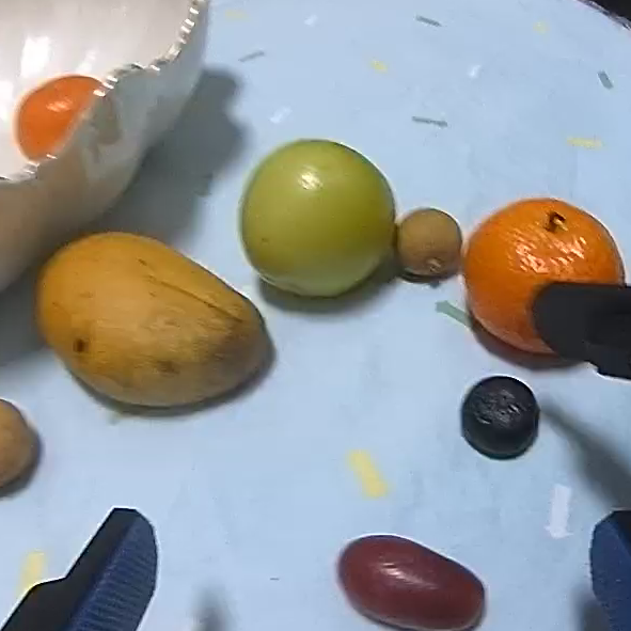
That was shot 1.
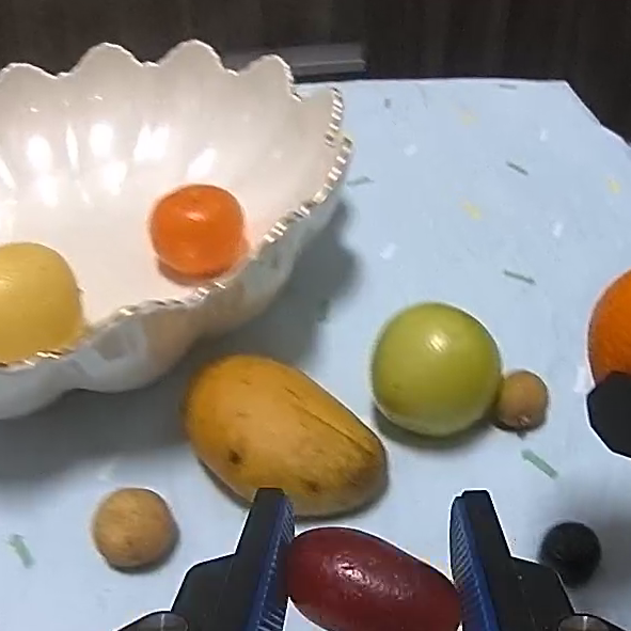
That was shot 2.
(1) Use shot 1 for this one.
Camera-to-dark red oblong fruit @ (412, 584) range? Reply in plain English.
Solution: It's about 13.2cm away.
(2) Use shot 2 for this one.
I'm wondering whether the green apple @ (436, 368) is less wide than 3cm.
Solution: no
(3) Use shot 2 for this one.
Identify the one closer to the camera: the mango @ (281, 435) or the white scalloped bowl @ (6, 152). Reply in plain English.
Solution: The mango is closer to the camera.
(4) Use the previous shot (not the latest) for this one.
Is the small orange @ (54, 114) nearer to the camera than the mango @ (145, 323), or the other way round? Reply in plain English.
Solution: The mango, by the look of it.
